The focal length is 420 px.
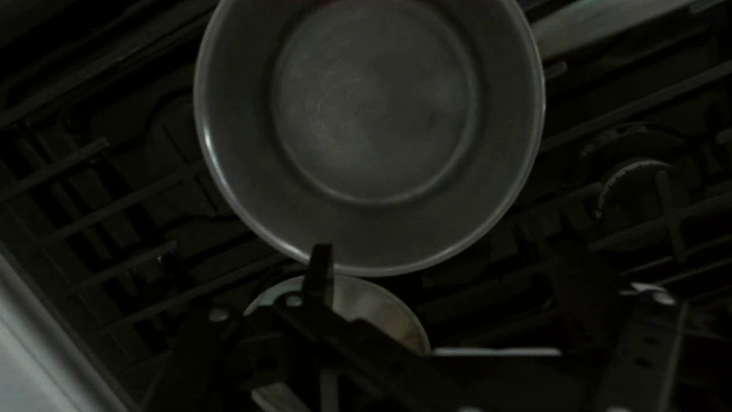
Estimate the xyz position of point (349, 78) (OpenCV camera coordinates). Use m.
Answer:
(-0.014, -0.097, 0.315)

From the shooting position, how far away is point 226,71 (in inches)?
9.79

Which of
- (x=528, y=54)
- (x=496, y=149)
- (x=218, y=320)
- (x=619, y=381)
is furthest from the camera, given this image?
(x=496, y=149)

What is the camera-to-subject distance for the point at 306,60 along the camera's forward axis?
1.017ft

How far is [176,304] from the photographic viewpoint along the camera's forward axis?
402 millimetres

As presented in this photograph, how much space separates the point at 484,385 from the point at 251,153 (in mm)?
239

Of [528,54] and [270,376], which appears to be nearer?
[270,376]

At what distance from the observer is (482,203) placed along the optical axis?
26.8 cm

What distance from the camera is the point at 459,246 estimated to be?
25.3 cm

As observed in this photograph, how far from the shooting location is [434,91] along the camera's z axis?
0.315 meters

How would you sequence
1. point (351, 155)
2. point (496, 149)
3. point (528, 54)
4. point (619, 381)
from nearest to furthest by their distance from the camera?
point (619, 381), point (528, 54), point (496, 149), point (351, 155)

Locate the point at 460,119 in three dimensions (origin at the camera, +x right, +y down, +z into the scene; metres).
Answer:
(0.070, -0.067, 0.320)

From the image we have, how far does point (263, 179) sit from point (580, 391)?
244 mm

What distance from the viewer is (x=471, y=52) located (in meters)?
0.301

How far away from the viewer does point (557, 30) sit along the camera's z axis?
22.2cm

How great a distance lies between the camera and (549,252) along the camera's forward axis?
368 mm

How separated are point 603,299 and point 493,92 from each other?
198 mm

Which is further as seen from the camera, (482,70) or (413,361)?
(482,70)

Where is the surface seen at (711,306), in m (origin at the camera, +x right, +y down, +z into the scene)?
(0.305, 0.088, 0.374)

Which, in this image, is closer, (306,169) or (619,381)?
(619,381)

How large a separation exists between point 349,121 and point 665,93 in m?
0.236

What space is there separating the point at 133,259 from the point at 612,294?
1.286 feet

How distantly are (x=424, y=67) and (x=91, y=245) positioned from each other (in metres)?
0.342
